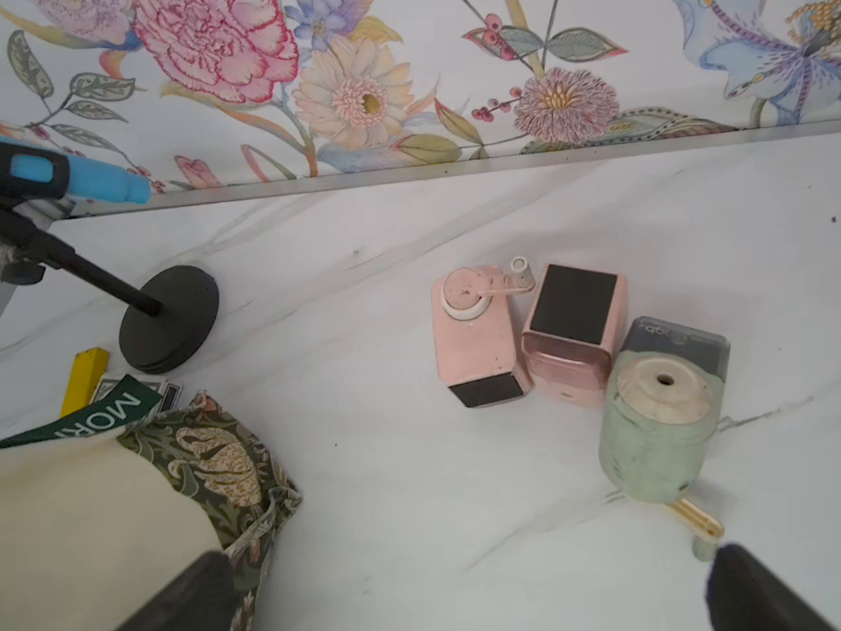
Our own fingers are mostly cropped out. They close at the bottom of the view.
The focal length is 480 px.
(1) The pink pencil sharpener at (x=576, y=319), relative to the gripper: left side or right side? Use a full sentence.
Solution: With the gripper as reference, the pink pencil sharpener at (x=576, y=319) sits to the right.
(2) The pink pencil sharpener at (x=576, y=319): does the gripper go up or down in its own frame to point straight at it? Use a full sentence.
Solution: To aim directly at the pink pencil sharpener at (x=576, y=319), the end effector must shift, in its own frame, down.
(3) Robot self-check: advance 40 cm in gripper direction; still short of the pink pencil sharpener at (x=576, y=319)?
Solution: nope
